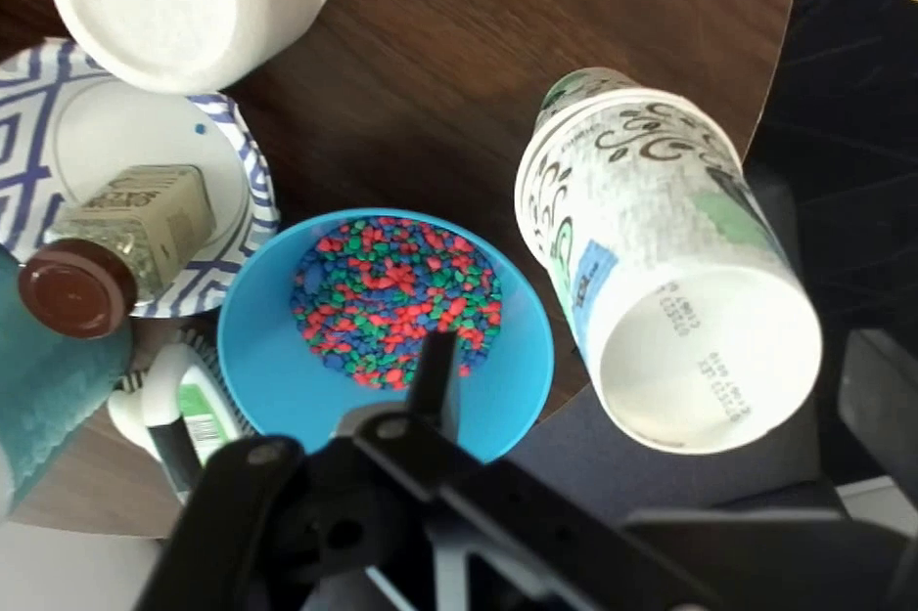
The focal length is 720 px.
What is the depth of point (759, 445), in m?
1.387
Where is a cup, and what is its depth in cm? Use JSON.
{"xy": [648, 236], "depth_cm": 20.0}
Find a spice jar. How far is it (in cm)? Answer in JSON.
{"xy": [130, 236], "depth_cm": 32.5}
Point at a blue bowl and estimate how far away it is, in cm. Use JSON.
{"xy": [292, 394], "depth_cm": 41.2}
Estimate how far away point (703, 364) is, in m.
0.205
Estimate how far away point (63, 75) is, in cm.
34.4
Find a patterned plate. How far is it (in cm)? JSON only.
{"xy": [61, 125], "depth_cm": 37.2}
